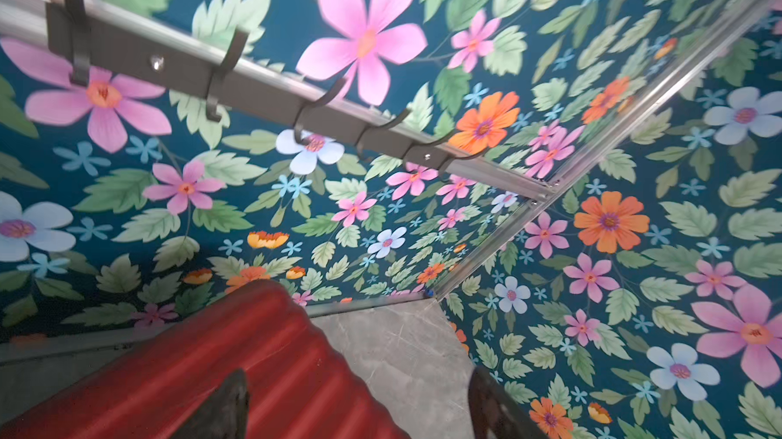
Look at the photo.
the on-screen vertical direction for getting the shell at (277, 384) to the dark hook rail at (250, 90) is up
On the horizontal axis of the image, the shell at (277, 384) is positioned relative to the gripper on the left.
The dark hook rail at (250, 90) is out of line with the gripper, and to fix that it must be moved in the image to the right.
